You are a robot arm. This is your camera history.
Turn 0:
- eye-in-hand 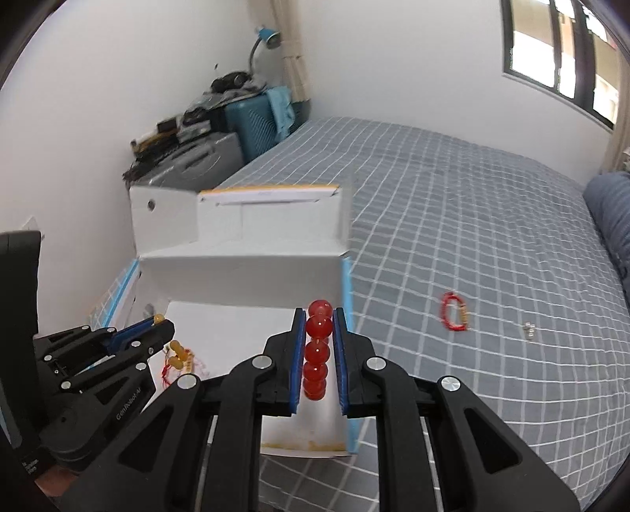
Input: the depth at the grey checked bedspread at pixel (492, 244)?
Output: approximately 19.3 inches
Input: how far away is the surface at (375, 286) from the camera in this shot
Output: approximately 16.2 inches
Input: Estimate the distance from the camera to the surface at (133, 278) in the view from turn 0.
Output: approximately 11.7 inches
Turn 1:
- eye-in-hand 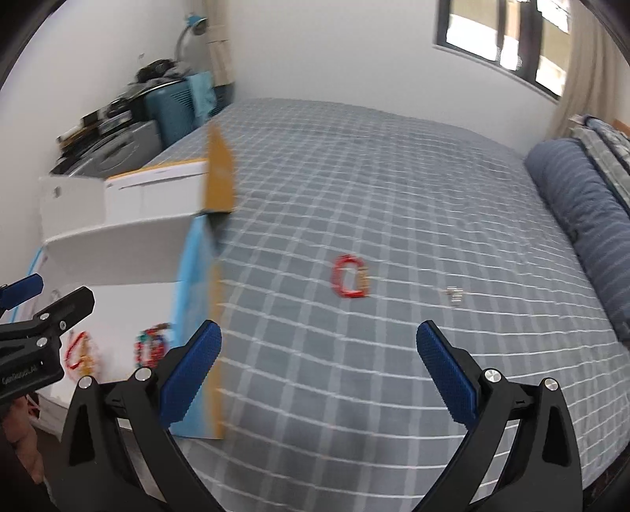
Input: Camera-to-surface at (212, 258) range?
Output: approximately 11.1 inches
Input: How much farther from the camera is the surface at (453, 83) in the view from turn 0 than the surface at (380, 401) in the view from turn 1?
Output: 20.7 inches
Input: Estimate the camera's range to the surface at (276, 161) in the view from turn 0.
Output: approximately 34.2 inches
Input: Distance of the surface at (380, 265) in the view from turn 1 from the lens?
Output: approximately 14.8 inches
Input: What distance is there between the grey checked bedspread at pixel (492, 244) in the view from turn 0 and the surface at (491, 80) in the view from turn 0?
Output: approximately 32.4 inches
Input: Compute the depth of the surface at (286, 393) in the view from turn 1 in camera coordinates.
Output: approximately 9.1 inches
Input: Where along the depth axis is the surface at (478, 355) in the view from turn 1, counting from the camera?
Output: approximately 10.2 inches
